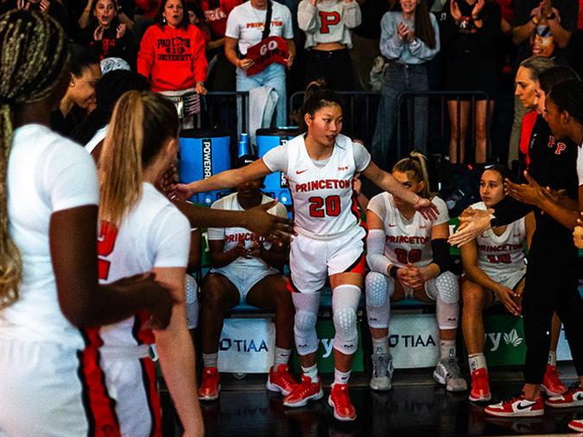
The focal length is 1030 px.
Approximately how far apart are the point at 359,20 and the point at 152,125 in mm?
5917

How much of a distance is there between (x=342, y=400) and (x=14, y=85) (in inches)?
147

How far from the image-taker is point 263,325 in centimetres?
633

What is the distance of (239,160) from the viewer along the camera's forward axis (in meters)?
7.60

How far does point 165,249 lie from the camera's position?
2562 millimetres

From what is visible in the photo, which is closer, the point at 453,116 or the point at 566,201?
the point at 566,201

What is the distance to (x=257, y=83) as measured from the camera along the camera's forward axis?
833 centimetres

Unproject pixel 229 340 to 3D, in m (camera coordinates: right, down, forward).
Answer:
(-0.38, 0.75, 6.37)

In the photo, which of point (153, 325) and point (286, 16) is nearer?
point (153, 325)

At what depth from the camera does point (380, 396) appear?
599 centimetres

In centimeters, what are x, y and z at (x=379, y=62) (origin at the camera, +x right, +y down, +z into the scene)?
(72, -129, 849)

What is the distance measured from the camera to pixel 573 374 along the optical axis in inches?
246

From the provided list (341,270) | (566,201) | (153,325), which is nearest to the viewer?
(153,325)

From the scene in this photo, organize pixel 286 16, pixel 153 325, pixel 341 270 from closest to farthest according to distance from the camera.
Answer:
pixel 153 325, pixel 341 270, pixel 286 16

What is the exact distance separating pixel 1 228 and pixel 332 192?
3.61 metres

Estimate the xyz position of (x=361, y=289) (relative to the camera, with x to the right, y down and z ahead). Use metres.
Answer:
(0.41, 0.42, 6.05)

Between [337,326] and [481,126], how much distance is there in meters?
3.11

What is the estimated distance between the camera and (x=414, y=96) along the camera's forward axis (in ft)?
27.2

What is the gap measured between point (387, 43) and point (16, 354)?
6.44 metres

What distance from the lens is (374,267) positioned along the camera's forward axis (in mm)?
6094

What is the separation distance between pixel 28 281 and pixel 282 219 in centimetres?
188

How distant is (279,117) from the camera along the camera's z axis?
27.2 feet

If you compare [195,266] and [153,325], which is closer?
[153,325]
